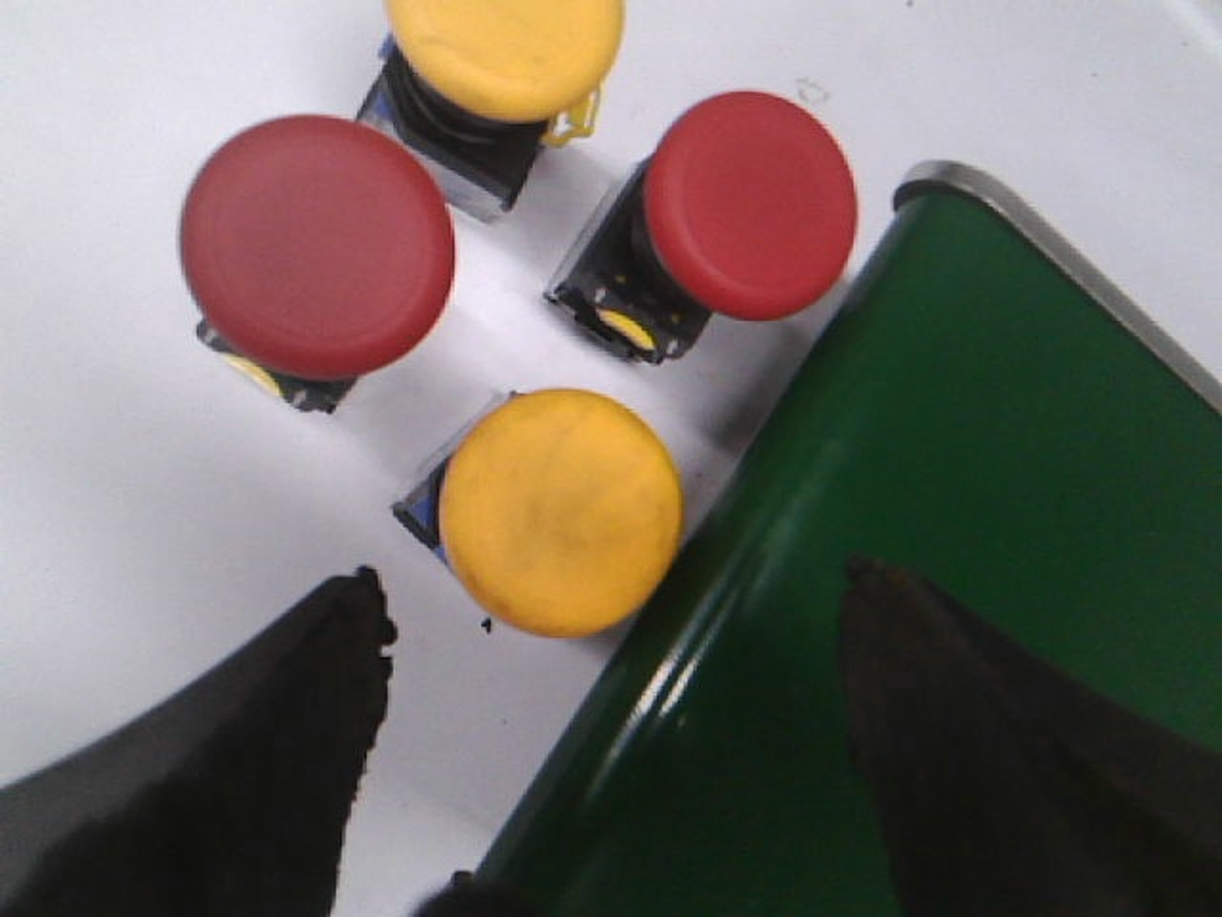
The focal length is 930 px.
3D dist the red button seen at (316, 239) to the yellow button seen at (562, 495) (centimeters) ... 5.2
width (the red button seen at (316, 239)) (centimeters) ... 3.7
